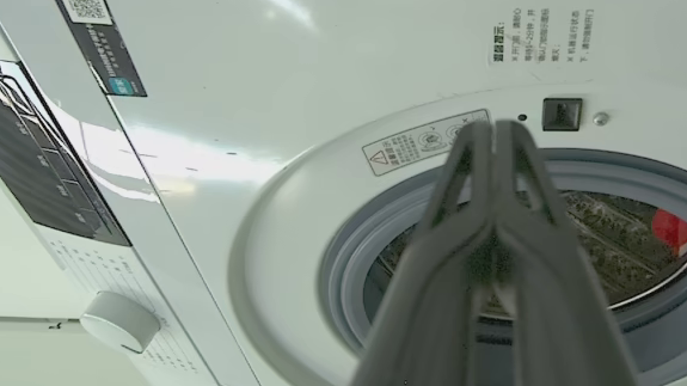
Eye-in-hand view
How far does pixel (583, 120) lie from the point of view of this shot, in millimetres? 312 mm
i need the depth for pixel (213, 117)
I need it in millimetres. 338 mm
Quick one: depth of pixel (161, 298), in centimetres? 49.0 cm
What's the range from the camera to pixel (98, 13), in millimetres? 303 mm
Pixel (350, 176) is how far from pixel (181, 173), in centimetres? 9.8 cm
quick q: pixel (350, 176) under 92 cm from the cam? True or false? true
